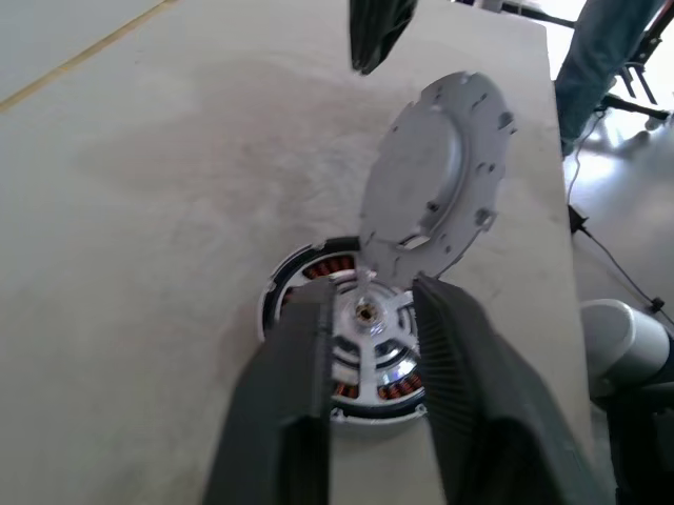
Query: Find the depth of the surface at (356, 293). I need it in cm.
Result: Roughly 18.4 cm.
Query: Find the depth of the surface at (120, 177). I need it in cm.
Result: Roughly 24.9 cm.
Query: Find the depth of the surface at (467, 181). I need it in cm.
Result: Roughly 14.2 cm.
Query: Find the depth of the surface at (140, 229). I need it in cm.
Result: Roughly 22.7 cm.
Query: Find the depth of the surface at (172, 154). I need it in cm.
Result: Roughly 26.7 cm.
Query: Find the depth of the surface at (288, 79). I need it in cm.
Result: Roughly 34.2 cm.
